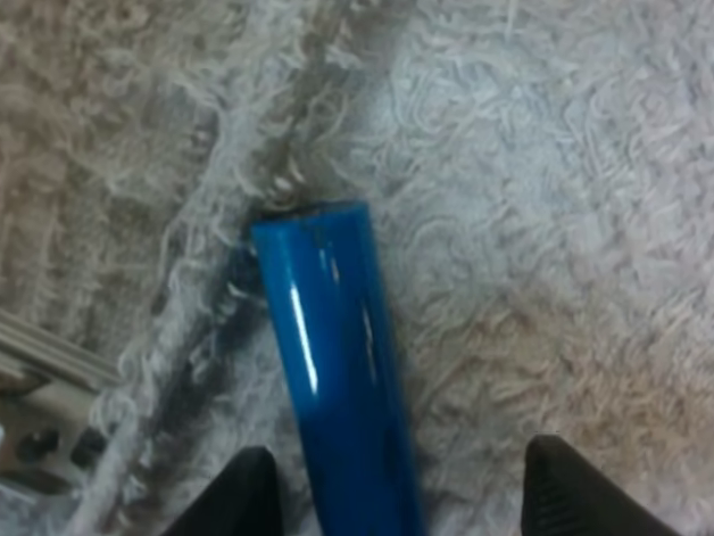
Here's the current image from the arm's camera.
### Does the blue cylinder at x=333, y=371 sit beyond the 5cm mark from the camera? Return JSON.
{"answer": true}

### Does point x=500, y=510 sit beyond the 30cm mark from the camera? Return JSON.
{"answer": false}

### Does point x=214, y=167 sit beyond the 6.1cm mark from the camera? Return JSON.
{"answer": true}

### Does point x=73, y=453 sit beyond the 30cm mark from the camera? Return JSON.
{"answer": false}

